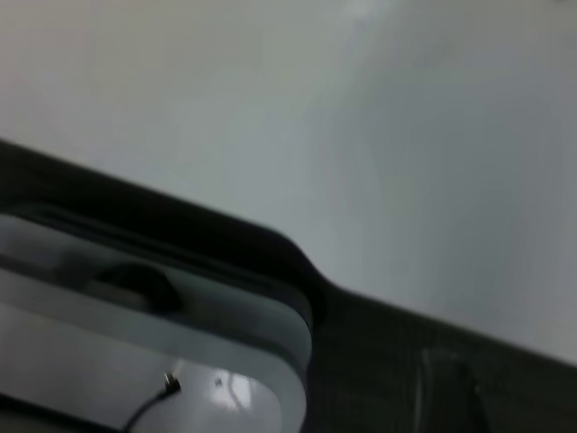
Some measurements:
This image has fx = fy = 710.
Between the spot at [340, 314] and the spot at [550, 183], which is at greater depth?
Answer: The spot at [340, 314].
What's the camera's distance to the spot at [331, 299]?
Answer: About 48.7 inches.
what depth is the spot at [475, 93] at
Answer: About 17.6 inches.
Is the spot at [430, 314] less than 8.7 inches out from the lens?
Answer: Nope.
